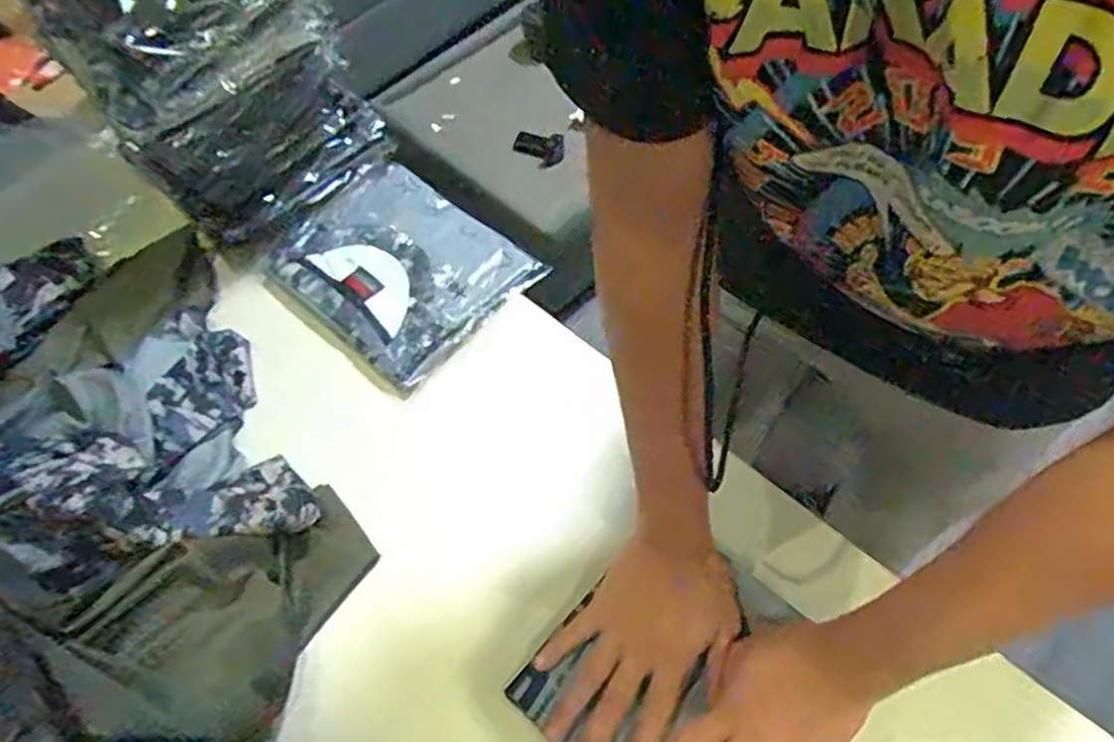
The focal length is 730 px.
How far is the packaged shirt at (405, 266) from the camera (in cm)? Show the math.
Edge pixels: (319, 210), (474, 333)
Physical size ~ 20.6 cm
Apparent size = sqrt((474 - 319)**2 + (333 - 210)**2) = 198 px
Distance from the camera = focal length * physical size / apparent size = 730 * 20.6 / 198 = 75.9 cm
